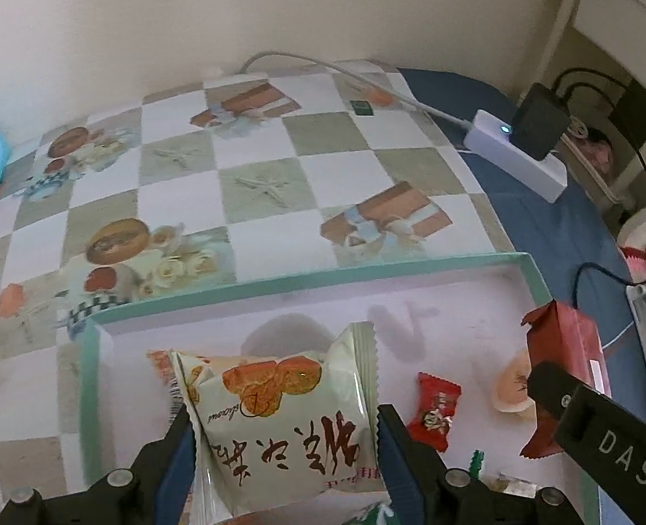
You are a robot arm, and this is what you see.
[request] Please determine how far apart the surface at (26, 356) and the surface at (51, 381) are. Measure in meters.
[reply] approximately 0.032 meters
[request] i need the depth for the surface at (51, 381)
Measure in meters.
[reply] approximately 0.164 meters
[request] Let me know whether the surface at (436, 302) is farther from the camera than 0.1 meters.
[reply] yes
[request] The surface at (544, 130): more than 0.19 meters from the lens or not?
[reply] yes
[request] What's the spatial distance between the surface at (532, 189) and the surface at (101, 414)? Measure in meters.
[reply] approximately 0.413 meters
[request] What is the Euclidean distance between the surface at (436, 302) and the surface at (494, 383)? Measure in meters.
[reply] approximately 0.067 meters
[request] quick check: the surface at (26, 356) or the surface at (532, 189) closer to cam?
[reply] the surface at (26, 356)
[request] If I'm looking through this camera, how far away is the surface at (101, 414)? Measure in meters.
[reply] approximately 0.150 meters
